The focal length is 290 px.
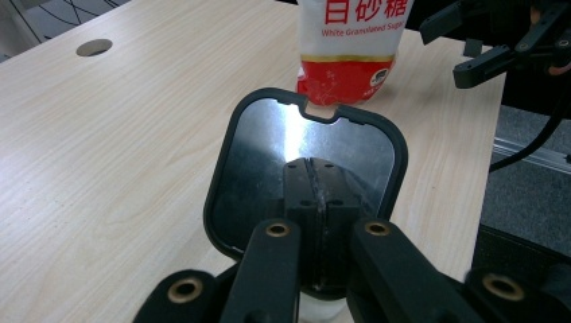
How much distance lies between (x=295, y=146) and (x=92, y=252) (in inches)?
7.69

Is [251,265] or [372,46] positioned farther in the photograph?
[372,46]

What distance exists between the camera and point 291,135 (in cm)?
12.5

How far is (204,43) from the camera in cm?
41.1

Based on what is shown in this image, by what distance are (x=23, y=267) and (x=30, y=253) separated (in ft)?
0.03

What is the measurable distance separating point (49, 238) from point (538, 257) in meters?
0.55

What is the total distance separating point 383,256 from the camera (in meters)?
0.06

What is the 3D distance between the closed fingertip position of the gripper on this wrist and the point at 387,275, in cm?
5.9

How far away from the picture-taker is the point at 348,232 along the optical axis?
0.265 ft

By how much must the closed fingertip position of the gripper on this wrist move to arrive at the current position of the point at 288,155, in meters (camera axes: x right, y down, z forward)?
(-0.008, -0.010, 0.011)

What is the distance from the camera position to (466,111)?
31.5 centimetres

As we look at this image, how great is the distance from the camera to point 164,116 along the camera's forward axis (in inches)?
12.47

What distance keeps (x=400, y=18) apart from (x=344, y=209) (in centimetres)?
22.8

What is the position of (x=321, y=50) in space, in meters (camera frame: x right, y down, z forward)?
(0.031, -0.098, 0.256)

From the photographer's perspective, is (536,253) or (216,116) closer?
(216,116)

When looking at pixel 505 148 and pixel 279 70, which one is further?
pixel 505 148

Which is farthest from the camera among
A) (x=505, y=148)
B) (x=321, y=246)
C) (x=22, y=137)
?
(x=505, y=148)

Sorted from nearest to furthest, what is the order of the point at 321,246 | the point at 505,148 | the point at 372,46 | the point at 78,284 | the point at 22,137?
the point at 321,246
the point at 78,284
the point at 372,46
the point at 22,137
the point at 505,148

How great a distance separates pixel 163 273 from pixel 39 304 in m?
0.08

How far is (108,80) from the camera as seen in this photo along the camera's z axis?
36.1 centimetres

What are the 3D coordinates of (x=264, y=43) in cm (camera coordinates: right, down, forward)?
(-3.0, -16.5, 40.8)

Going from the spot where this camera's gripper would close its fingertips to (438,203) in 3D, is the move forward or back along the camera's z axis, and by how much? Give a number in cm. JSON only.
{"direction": "forward", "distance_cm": 13.0}

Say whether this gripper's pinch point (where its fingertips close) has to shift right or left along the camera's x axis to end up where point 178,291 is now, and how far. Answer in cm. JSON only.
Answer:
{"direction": "left", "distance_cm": 3.1}

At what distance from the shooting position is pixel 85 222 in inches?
9.35

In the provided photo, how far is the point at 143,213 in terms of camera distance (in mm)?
242

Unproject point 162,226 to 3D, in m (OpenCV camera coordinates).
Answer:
(-0.099, 0.052, 0.234)

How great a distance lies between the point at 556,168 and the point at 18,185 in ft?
4.66
